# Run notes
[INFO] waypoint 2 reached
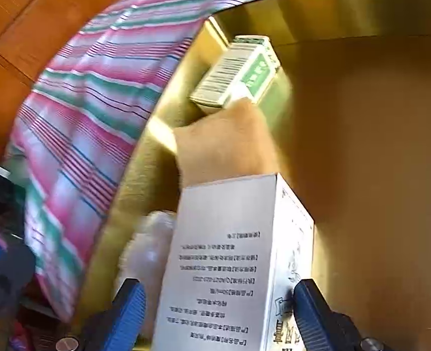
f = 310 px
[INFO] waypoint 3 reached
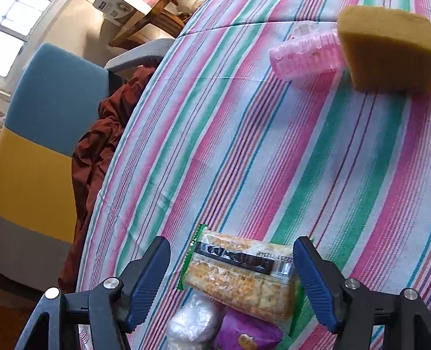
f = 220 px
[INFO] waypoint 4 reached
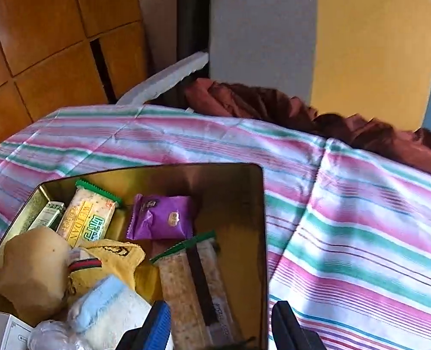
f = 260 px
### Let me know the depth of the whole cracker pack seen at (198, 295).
176 mm.

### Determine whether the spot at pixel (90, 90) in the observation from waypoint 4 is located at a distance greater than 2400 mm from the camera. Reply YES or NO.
NO.

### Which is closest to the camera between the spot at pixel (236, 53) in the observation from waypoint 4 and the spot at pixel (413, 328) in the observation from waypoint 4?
The spot at pixel (413, 328) in the observation from waypoint 4.

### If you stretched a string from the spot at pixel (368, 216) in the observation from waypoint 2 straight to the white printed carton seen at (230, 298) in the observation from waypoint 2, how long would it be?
92 mm.

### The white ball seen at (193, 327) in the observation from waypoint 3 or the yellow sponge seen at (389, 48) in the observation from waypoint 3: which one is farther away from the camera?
The white ball.

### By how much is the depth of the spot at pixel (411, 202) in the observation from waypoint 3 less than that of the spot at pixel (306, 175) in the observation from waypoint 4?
204 mm.

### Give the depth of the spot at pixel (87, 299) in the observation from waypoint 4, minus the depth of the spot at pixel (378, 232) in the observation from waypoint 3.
25 mm.

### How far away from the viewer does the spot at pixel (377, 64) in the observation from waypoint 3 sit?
103 mm.

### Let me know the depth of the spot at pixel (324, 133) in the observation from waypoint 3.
148 mm.

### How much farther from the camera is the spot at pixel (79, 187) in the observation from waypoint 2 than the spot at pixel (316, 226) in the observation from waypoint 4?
59 mm.

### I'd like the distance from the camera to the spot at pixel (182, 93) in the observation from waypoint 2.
224 mm.

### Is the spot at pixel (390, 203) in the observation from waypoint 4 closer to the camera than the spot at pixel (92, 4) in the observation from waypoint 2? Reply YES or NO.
YES.

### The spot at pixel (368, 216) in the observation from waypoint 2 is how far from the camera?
150 mm.

